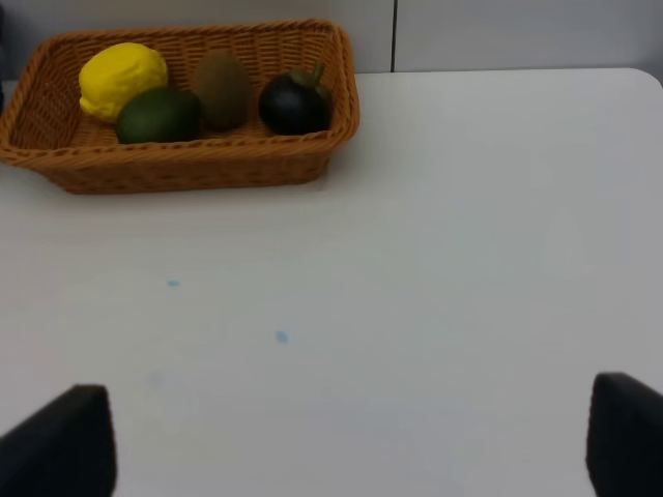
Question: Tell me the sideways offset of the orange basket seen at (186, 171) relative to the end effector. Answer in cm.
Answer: 12.5 centimetres left to line up with the orange basket seen at (186, 171).

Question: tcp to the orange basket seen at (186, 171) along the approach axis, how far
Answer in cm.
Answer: Close to 42.3 centimetres.

